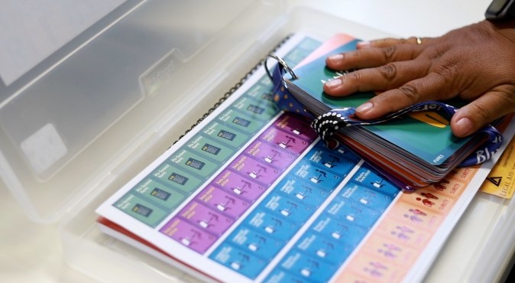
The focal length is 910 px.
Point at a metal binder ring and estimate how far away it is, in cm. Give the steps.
Location: (280, 63)
Edges: (264, 60), (296, 76)
Size in the image = √((296 - 264)² + (76 - 60)²) = 36 px
True size ≈ 2.6 cm
Depth = focal length × true size / size in the image = 910 × 2.6 / 36 = 65.7 cm
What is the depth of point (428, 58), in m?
0.668
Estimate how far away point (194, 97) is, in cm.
68.2
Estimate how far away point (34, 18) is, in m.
0.559
